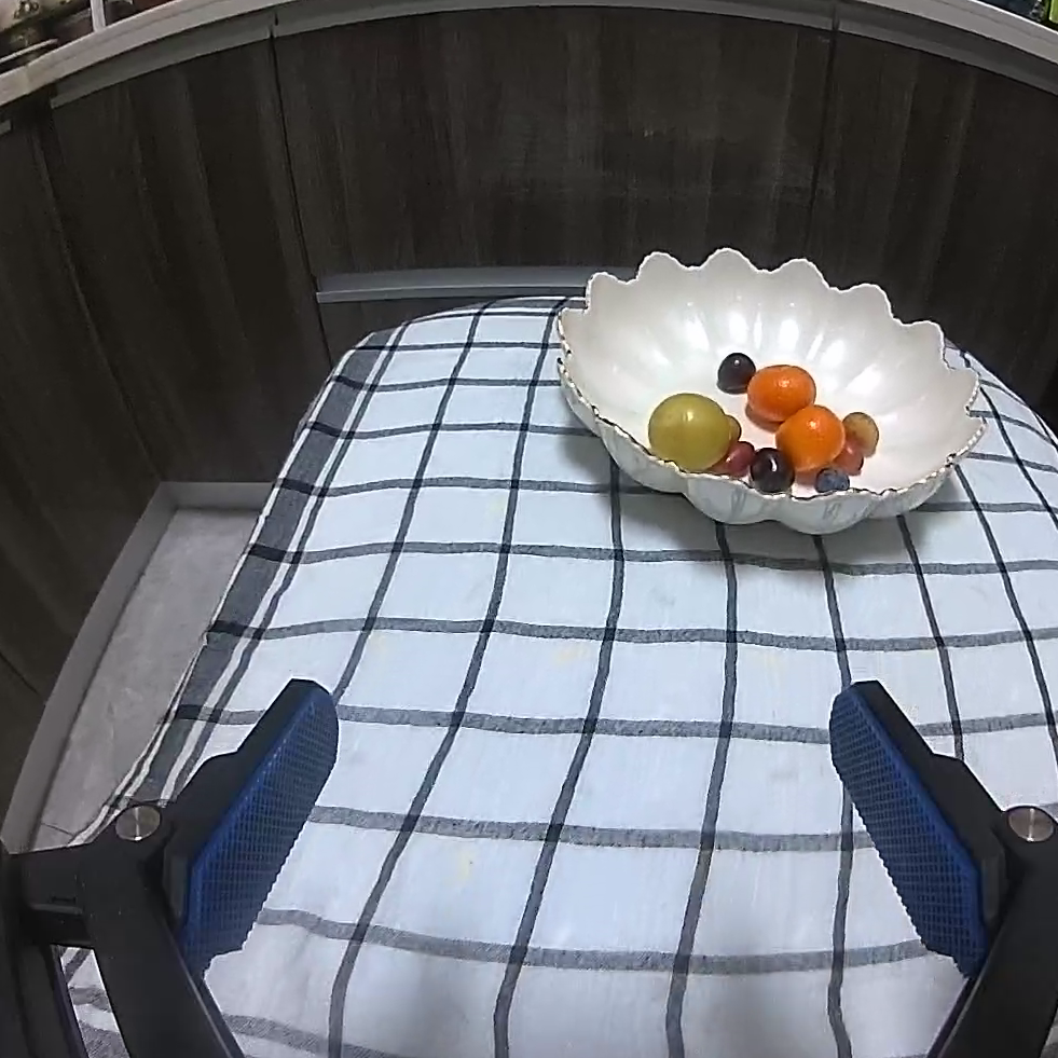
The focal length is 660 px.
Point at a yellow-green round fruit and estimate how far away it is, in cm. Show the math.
Position in the image: (689, 427)
Opposite edges: (652, 411), (727, 449)
Size in the image = √((727 − 652)² + (449 − 411)²) = 84 px
True size ≈ 4.8 cm
Distance from the camera = focal length × true size ÷ size in the image = 660 × 4.8 ÷ 84 = 37.7 cm
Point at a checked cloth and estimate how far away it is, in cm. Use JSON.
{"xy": [581, 908], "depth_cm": 22.6}
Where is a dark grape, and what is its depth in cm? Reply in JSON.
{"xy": [738, 368], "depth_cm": 45.4}
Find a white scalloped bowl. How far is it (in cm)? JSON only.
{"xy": [654, 334], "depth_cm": 48.8}
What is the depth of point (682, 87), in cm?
58.0
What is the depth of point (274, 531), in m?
0.364
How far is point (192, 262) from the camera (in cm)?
70.6
